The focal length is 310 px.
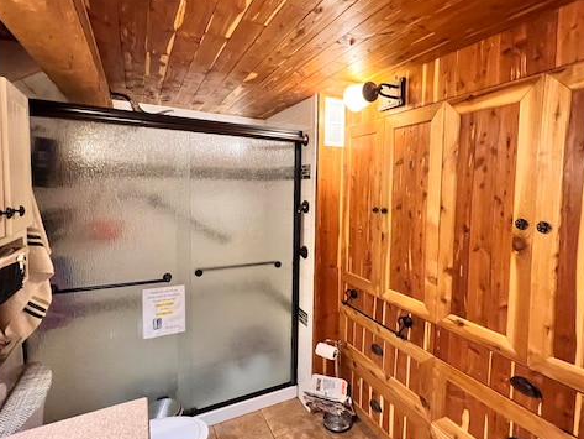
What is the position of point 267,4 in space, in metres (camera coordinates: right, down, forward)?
(-0.08, -0.73, 1.05)

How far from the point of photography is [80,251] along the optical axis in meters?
1.78

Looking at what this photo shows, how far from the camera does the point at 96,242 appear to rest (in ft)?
5.92

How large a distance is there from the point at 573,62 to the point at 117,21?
1613 mm

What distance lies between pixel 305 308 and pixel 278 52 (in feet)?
5.42

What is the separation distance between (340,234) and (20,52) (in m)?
1.92

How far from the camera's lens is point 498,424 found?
1159 mm

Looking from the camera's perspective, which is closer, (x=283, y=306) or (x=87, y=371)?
(x=87, y=371)

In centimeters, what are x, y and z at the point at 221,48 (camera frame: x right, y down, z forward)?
(-31, -77, 142)

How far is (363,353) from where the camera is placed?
6.34 feet

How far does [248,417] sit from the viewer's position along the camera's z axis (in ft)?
7.17

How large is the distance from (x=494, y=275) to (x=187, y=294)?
1702mm

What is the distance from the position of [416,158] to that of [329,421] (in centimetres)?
173

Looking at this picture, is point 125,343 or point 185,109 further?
point 185,109

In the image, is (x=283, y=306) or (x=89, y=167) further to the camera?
(x=283, y=306)

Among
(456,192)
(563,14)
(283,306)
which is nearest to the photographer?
(563,14)

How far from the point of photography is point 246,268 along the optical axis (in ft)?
7.18

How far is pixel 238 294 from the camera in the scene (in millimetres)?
2191

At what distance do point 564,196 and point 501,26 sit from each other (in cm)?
65

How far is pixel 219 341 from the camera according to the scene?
2.16m

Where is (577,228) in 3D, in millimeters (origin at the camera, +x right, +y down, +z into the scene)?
(905, 27, 899)

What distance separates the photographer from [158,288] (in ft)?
6.41

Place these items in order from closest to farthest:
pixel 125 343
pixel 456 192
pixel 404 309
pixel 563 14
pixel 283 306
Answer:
pixel 563 14, pixel 456 192, pixel 404 309, pixel 125 343, pixel 283 306
